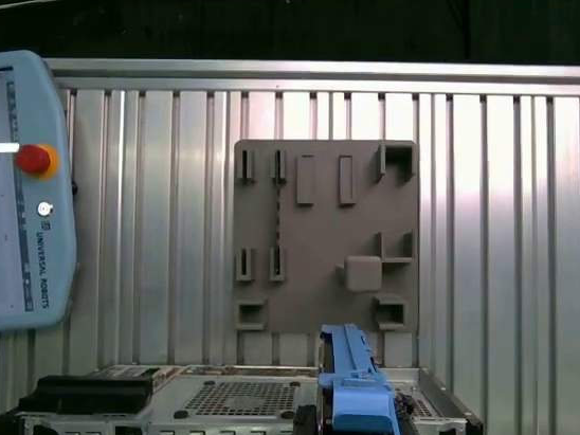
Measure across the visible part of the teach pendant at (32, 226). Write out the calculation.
Actual size ≈ 29.0 cm
Endpoints: (32, 53), (32, 328)
Apparent size = 328 − 53 = 275 px
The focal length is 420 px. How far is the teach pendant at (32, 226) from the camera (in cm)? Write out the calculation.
Depth = focal length × actual size ÷ apparent size = 420 × 29.0 ÷ 275 = 44.3 cm
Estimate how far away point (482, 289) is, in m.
0.480
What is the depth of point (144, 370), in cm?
43.4
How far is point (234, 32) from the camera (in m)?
1.307
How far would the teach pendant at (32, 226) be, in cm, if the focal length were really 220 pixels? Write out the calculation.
Depth = focal length × actual size ÷ apparent size = 220 × 29.0 ÷ 275 = 23.2 cm
